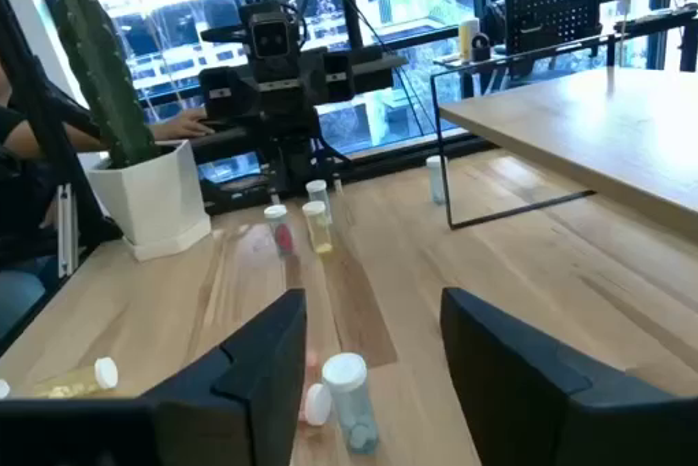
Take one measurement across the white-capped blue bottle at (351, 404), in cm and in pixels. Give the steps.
Real span ≈ 2.1 cm
Edges: (335, 407), (370, 401)
Span in the image = √((370 − 335)² + (407 − 401)²) = 36 px
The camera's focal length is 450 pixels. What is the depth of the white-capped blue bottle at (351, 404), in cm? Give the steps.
Distance from the camera = focal length × real span ÷ span in the image = 450 × 2.1 ÷ 36 = 26.2 cm
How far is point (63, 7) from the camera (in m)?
0.501
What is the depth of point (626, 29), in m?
2.460
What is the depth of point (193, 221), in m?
0.653
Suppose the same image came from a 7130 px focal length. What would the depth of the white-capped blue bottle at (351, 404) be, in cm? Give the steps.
Distance from the camera = focal length × real span ÷ span in the image = 7130 × 2.1 ÷ 36 = 415.9 cm
